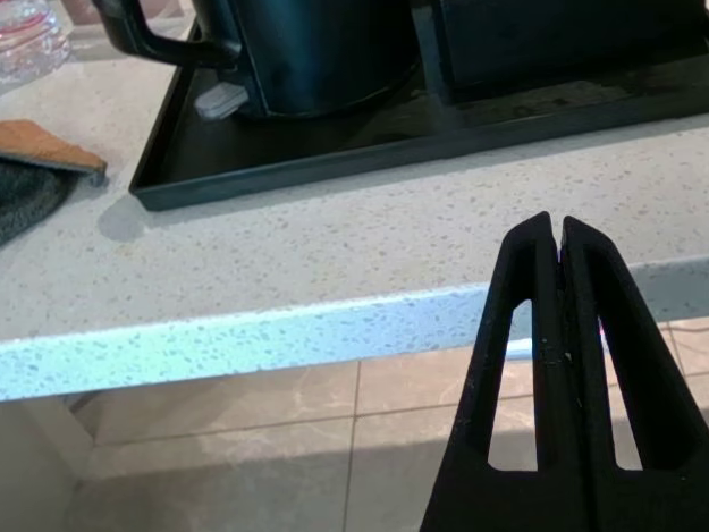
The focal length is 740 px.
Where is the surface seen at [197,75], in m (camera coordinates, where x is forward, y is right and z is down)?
(0.552, -0.107, -0.134)

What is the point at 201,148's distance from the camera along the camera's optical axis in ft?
1.604

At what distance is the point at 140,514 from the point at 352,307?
115.5cm

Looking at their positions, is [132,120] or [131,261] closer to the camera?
[131,261]

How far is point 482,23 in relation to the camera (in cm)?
45.1

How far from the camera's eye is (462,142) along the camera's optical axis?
422 millimetres

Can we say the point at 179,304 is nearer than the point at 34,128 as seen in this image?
Yes

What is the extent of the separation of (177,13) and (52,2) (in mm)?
98

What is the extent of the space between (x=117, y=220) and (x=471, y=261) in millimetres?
215

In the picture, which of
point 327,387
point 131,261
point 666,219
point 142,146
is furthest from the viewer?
point 327,387

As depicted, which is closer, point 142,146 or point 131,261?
point 131,261

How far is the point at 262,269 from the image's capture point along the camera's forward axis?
1.290 feet

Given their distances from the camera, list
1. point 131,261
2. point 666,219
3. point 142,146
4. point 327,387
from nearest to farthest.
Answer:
point 666,219
point 131,261
point 142,146
point 327,387

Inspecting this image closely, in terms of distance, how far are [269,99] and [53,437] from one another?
112.5 centimetres

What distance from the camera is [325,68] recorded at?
1.537 ft

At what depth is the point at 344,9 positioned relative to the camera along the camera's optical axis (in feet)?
1.494

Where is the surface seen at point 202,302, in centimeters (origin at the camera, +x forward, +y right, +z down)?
(38.5, -7.3, 1.9)

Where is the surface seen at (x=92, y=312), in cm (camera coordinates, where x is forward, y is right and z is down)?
(39.9, -12.8, 2.4)

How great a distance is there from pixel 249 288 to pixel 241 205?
72 millimetres

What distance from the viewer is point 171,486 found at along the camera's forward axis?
139.4 centimetres

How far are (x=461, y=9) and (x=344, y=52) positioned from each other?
0.077 m

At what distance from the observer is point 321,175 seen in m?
0.436

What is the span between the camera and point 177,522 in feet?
4.388
